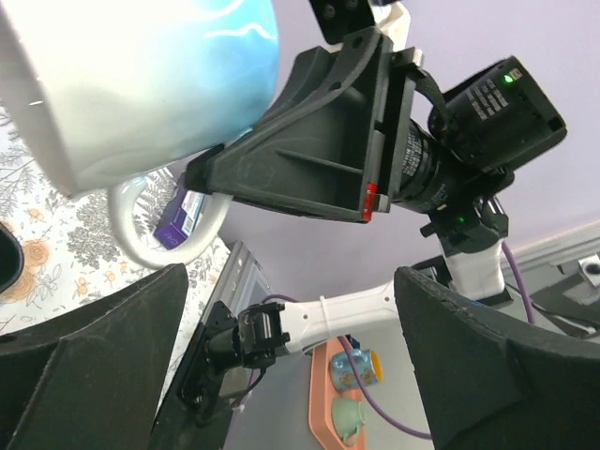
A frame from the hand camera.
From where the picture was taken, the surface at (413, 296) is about 13cm away.
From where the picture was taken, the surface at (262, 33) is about 13cm away.
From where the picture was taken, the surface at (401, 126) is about 20cm away.
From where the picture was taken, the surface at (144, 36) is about 10cm away.
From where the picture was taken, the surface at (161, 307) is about 12cm away.
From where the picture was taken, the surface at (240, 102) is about 13cm away.
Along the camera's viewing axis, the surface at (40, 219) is 43cm out.
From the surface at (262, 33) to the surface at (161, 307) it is 10cm.
